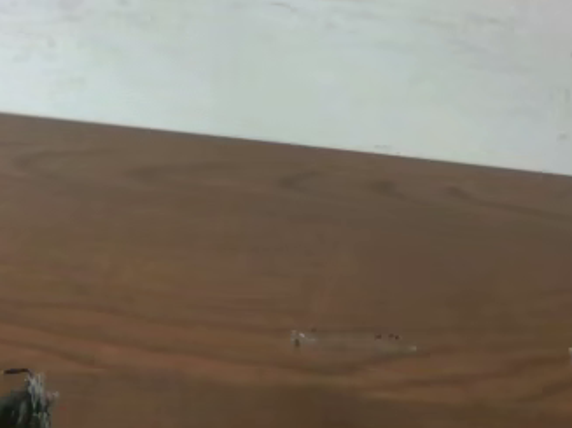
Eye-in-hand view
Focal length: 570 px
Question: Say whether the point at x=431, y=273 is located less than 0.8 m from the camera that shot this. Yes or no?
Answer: yes

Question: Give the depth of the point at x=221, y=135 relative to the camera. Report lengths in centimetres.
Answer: roughly 61.4 cm

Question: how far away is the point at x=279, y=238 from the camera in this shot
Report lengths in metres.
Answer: roughly 0.454 m

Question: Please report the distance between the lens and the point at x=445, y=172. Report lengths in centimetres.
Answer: roughly 59.8 cm

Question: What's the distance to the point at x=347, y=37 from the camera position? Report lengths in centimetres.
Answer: roughly 55.8 cm

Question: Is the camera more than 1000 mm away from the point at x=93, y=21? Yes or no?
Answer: no

